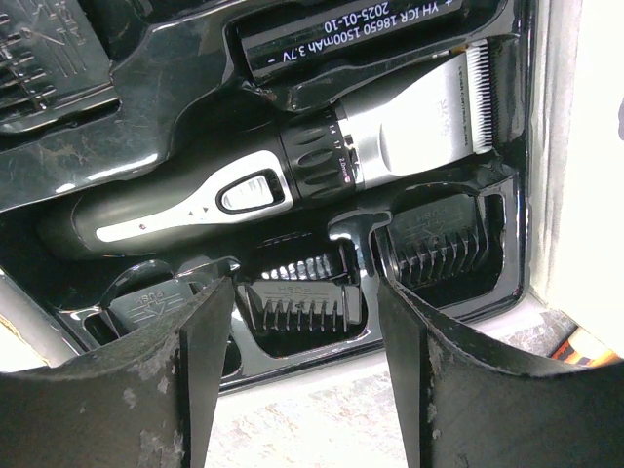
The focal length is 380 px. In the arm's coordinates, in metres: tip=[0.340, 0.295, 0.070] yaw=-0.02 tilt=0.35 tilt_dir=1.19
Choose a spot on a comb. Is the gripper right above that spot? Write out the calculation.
Comb: at (444, 239)
Going straight down, the gripper lands at: (302, 276)
Offset right in the picture ≈ 0.060 m
Offset up in the picture ≈ 0.011 m
Picture right, in the arm's axes = (cos(yaw), sin(yaw)) = (cos(-0.02), sin(-0.02)) = (1.000, -0.020)
Picture up, in the arm's axes = (-sin(yaw), cos(yaw)) = (0.020, 1.000)
Move = offset right × picture right + offset up × picture up = 0.060 × (1.000, -0.020) + 0.011 × (0.020, 1.000) = (0.060, 0.010) m
Target = tip + move = (0.340, 0.295) + (0.060, 0.010) = (0.400, 0.305) m
Length of the move = √(0.060² + 0.010²) = 0.061 m
Lined up (within 0.02 m)? 0.061 ≥ 0.02, so no
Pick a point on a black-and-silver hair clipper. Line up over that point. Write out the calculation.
Black-and-silver hair clipper: at (292, 166)
Going straight down, the gripper lands at: (302, 276)
Offset right in the picture ≈ -0.003 m
Offset up in the picture ≈ 0.048 m
Picture right, in the arm's axes = (cos(yaw), sin(yaw)) = (cos(-0.02), sin(-0.02)) = (1.000, -0.020)
Picture up, in the arm's axes = (-sin(yaw), cos(yaw)) = (0.020, 1.000)
Move = offset right × picture right + offset up × picture up = -0.003 × (1.000, -0.020) + 0.048 × (0.020, 1.000) = (-0.002, 0.048) m
Target = tip + move = (0.340, 0.295) + (-0.002, 0.048) = (0.338, 0.343) m
Length of the move = √((-0.002)² + 0.048²) = 0.048 m
Lined up before the move (within 0.02 m)? 0.048 ≥ 0.02, so no
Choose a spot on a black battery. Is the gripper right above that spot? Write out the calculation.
Black battery: at (341, 29)
Going straight down, the gripper lands at: (302, 276)
Offset right in the picture ≈ 0.012 m
Offset up in the picture ≈ 0.089 m
Picture right, in the arm's axes = (cos(yaw), sin(yaw)) = (cos(-0.02), sin(-0.02)) = (1.000, -0.020)
Picture up, in the arm's axes = (-sin(yaw), cos(yaw)) = (0.020, 1.000)
Move = offset right × picture right + offset up × picture up = 0.012 × (1.000, -0.020) + 0.089 × (0.020, 1.000) = (0.014, 0.089) m
Target = tip + move = (0.340, 0.295) + (0.014, 0.089) = (0.354, 0.384) m
Length of the move = √(0.014² + 0.089²) = 0.090 m
Lined up (within 0.02 m)? 0.090 ≥ 0.02, so no
